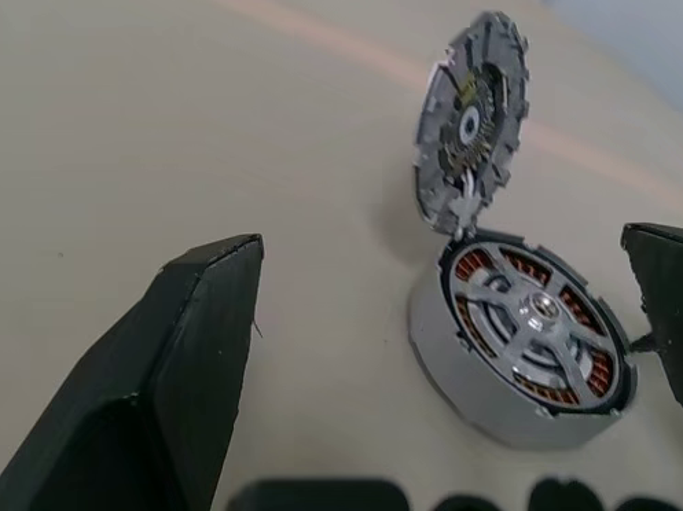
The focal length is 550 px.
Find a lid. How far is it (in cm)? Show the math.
Location: (474, 109)
Edges: (442, 231), (501, 13)
Span in pixels = √((501 − 442)² + (231 − 13)²) = 226 px
Real span ≈ 7.7 cm
Distance = focal length × real span / span in pixels = 550 × 7.7 / 226 = 18.7 cm
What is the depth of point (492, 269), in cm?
18.6
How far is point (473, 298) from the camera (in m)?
0.17
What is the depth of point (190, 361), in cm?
6.7
